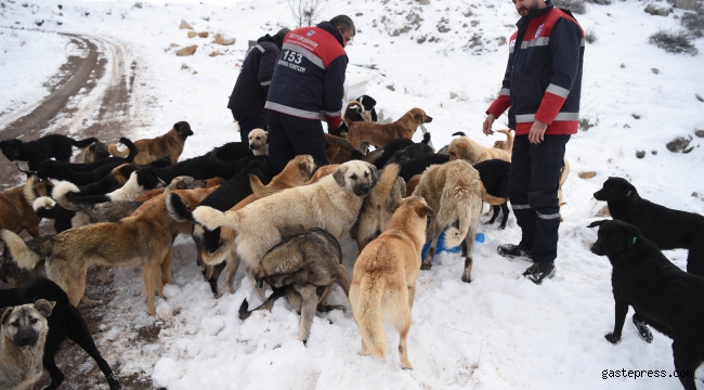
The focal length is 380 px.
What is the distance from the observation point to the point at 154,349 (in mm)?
3723

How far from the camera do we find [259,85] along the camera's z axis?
23.2 ft

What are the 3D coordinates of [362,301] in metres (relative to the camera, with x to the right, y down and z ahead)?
(0.08, 0.86, 3.09)

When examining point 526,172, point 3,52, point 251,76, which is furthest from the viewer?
point 3,52

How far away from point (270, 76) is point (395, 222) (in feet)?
13.5

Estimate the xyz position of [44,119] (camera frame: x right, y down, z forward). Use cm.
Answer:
(-957, -235, 1191)

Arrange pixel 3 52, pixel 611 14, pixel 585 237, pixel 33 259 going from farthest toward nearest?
pixel 611 14
pixel 3 52
pixel 585 237
pixel 33 259

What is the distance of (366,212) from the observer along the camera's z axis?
4.79m

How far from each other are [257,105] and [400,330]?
546 centimetres

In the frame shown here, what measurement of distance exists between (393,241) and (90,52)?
26.6m

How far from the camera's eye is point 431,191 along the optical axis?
5.11 metres

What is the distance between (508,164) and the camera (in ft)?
18.2

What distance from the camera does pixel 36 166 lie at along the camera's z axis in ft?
24.6

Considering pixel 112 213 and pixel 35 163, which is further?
pixel 35 163

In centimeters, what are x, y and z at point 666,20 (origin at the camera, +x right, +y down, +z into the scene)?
(1906, -1059, 2312)

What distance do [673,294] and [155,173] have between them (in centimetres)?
631

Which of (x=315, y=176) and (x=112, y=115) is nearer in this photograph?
(x=315, y=176)

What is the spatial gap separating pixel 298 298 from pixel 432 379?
1483 millimetres

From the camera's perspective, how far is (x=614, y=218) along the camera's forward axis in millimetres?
5445

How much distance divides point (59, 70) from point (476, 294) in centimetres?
2228

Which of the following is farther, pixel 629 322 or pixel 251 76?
pixel 251 76

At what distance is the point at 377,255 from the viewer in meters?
3.40

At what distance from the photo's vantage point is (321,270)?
3.87 m
